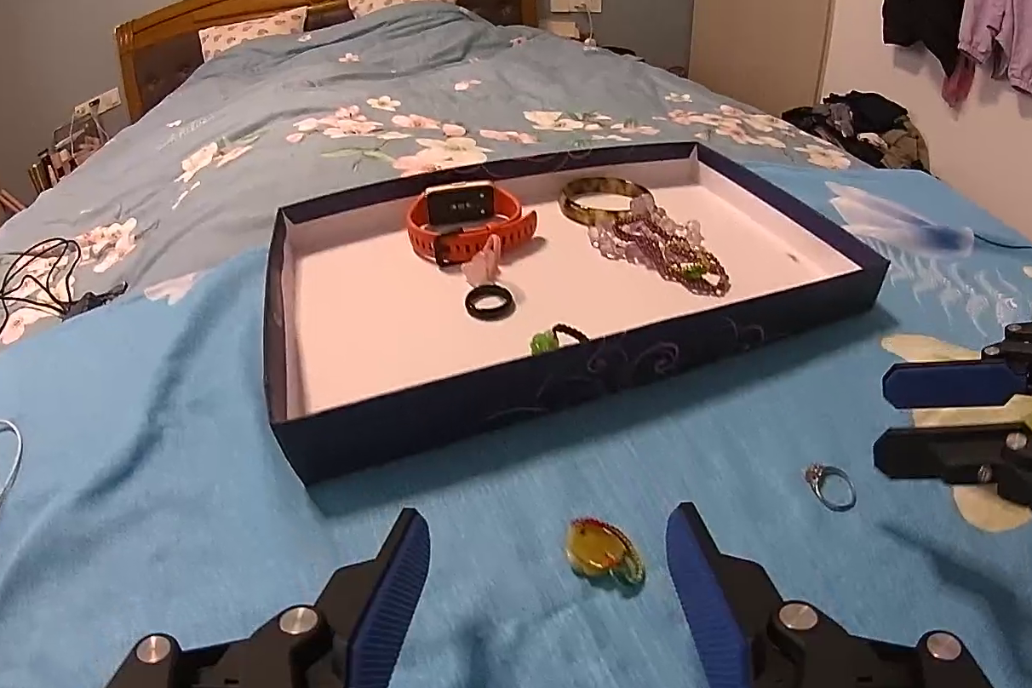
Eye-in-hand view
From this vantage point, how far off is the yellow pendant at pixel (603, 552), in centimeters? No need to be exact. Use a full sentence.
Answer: The yellow pendant at pixel (603, 552) has a depth from the camera of 15 cm.
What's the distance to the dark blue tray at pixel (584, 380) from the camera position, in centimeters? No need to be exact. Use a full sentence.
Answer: The camera is separated from the dark blue tray at pixel (584, 380) by 19 cm.
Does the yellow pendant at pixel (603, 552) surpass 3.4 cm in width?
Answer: Nope.
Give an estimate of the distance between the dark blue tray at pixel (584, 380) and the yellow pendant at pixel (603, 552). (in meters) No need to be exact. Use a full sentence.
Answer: Going straight from the dark blue tray at pixel (584, 380) to the yellow pendant at pixel (603, 552) covers 0.07 m.
